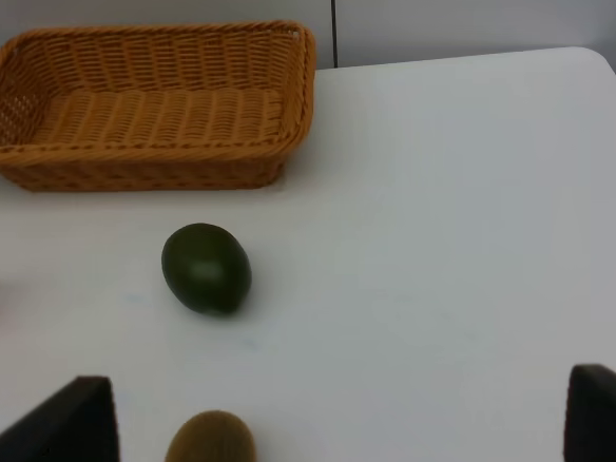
1. From the gripper's perspective, how far above or below its aim is the kiwi? Use centimeters.
16.6 cm down
2. I need the distance between the fingertips and the dark green fruit. Use centimeters.
32.1 cm
3. Would lining up on the kiwi mean heading right? Yes or no?
no
4. gripper pushed 8 cm where it points... still short of the kiwi? Yes or no?
yes
